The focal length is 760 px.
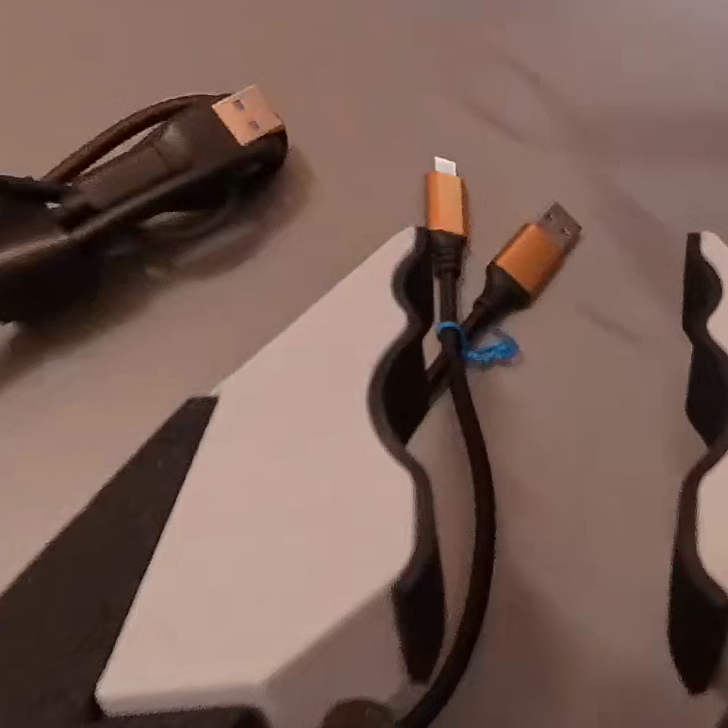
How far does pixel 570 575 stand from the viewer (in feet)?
0.591

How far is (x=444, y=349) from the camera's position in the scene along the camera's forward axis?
0.193 metres

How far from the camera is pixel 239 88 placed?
230mm

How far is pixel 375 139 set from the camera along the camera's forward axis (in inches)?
8.86

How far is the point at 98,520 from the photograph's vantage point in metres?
0.088

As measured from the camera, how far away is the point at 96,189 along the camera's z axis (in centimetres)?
18.7
